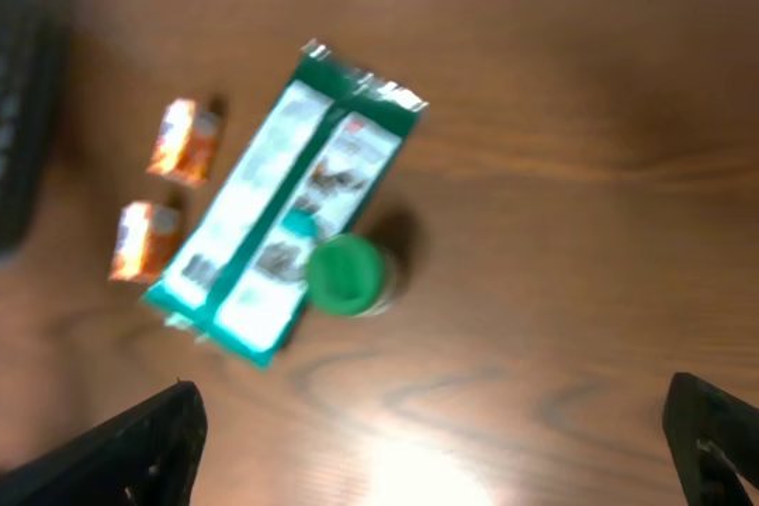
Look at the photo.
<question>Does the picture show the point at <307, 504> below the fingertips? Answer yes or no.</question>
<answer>Yes.</answer>
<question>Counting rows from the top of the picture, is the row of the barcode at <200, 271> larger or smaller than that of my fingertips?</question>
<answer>Smaller.</answer>
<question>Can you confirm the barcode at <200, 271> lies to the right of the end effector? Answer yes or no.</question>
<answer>No.</answer>
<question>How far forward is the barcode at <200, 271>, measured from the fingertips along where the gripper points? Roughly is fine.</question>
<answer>12 inches.</answer>
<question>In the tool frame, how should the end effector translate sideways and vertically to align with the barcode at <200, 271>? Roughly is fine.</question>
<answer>9 inches to the left, then 5 inches down.</answer>
